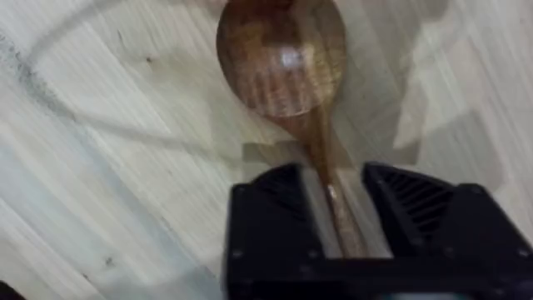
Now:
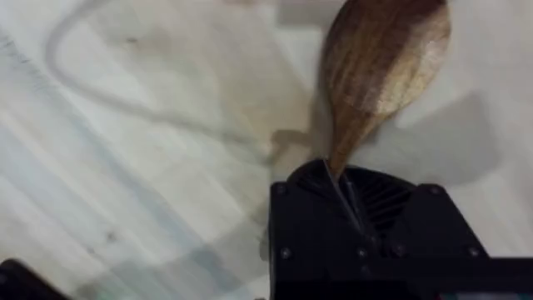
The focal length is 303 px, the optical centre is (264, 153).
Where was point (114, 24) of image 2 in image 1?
[131, 41]
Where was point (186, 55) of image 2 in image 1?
[206, 77]
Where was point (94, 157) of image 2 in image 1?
[98, 178]
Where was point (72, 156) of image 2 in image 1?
[73, 176]
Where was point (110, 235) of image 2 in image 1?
[108, 260]
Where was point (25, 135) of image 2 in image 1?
[24, 152]
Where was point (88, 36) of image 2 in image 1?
[102, 52]
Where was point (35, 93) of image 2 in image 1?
[39, 108]
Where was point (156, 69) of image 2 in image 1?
[172, 90]
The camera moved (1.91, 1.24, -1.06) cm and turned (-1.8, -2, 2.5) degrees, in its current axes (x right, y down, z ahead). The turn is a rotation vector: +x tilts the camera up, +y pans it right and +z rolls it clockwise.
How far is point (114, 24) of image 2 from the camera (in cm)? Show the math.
Same point in image 1: (131, 41)
Lens distortion: small
Without the rotation = (131, 41) rotated by (1.8, 2, -2.5) degrees = (137, 38)
Disparity in x = 137 - 114 = 23 px
Pixels from centre = 137 - 264 = -127 px
Depth = (focal length * move right - pixels from centre * move ahead) / disparity = (303 * 1.91 - (-127) * (-1.06)) / 23 = (578.73 - 134.62) / 23 = 444.11 / 23 = 19.3 cm
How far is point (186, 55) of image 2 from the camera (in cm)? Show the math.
Same point in image 1: (206, 77)
Lens distortion: small
Without the rotation = (206, 77) rotated by (1.8, 2, -2.5) degrees = (213, 70)
Disparity in x = 213 - 186 = 27 px
Pixels from centre = 213 - 264 = -51 px
Depth = (focal length * move right - pixels from centre * move ahead) / disparity = (303 * 1.91 - (-51) * (-1.06)) / 27 = (578.73 - 54.06) / 27 = 524.67 / 27 = 19.4 cm
